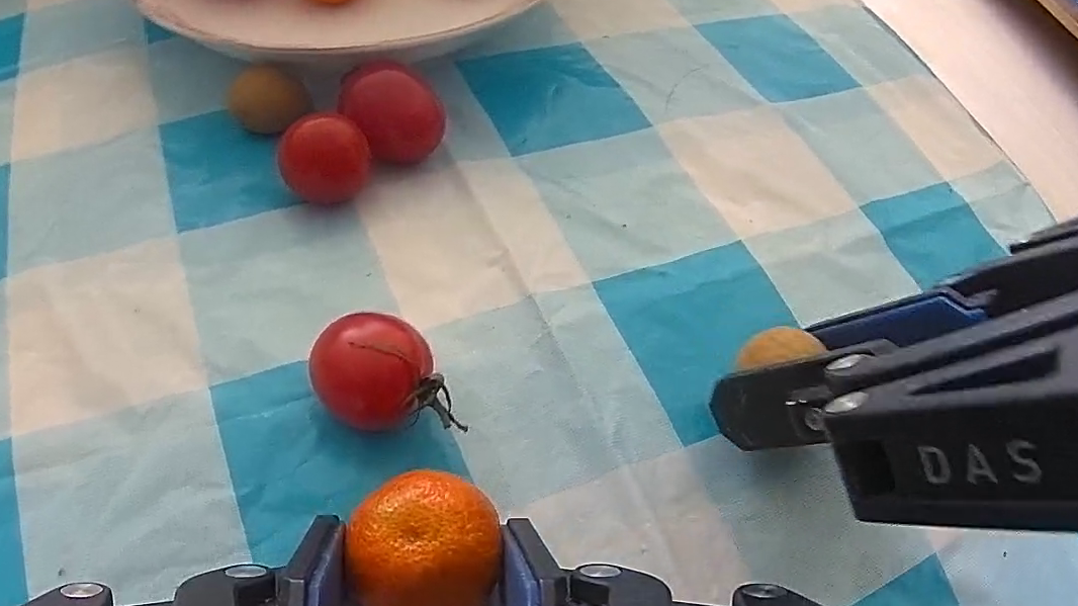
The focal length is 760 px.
Operator: In a y-up frame laid over the photo, is the y component of the offset vector from the stemmed tomato near (370,367) toward the mandarin near (422,547) positive or negative?
Robot: negative
Operator: After mirroring the image left-to-right, which would appear higher, the stemmed tomato near (370,367) or the mandarin near (422,547)?
Robot: the stemmed tomato
